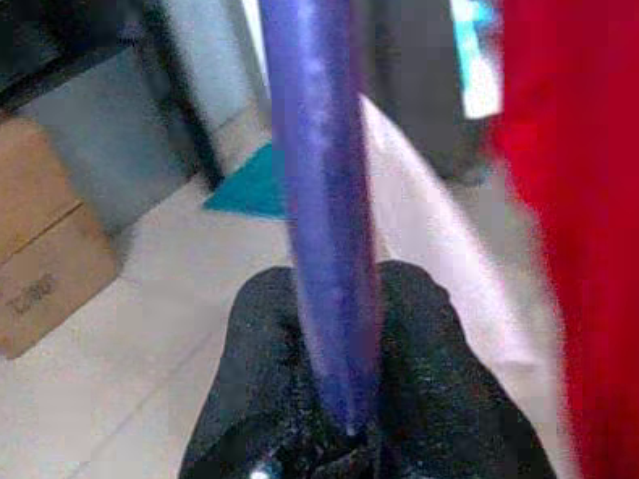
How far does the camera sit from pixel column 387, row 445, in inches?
2.4 inches

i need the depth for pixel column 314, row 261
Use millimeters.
60 millimeters

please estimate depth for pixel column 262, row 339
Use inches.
2.9 inches

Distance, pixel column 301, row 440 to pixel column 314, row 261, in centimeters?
1.7 centimeters

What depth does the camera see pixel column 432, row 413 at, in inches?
2.4 inches

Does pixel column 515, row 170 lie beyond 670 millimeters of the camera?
no

